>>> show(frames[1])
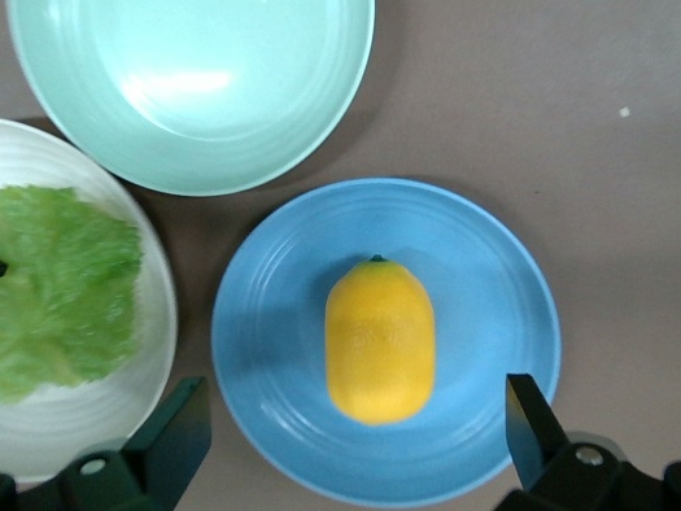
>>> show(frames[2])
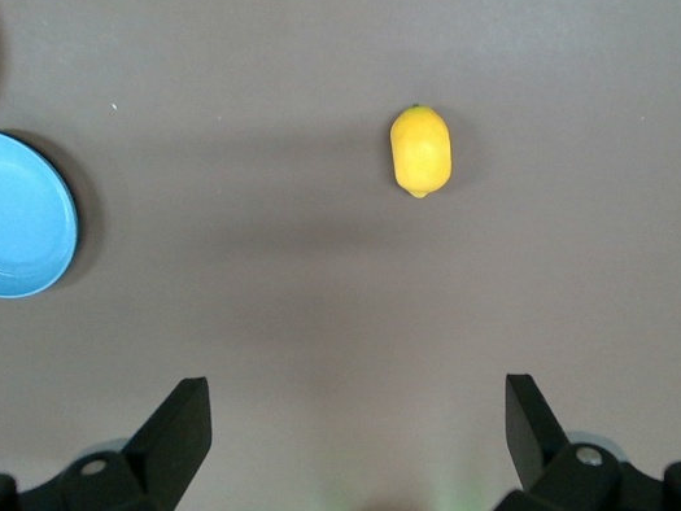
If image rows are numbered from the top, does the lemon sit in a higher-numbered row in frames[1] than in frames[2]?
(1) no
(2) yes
(2) yes
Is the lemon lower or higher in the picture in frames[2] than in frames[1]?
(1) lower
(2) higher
(2) higher
